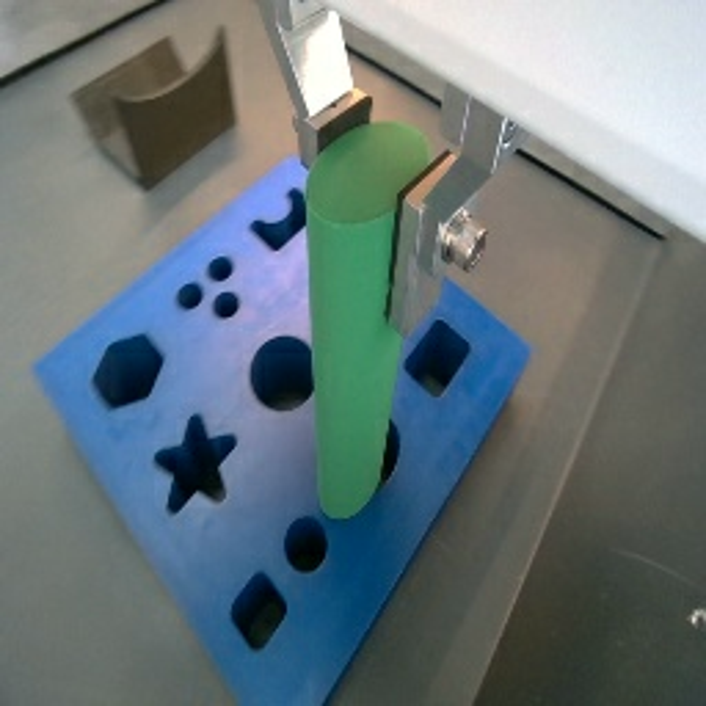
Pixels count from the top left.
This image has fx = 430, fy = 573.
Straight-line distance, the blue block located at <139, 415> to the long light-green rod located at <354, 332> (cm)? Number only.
17.5

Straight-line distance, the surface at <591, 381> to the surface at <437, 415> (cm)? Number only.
15.8

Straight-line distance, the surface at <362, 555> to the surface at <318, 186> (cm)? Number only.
15.7

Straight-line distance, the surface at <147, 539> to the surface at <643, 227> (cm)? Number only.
46.9

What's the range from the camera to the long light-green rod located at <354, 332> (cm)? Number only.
14.3

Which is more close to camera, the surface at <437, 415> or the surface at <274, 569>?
surface at <274, 569>

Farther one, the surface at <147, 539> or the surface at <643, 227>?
surface at <643, 227>

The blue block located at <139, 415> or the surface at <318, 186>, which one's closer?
surface at <318, 186>

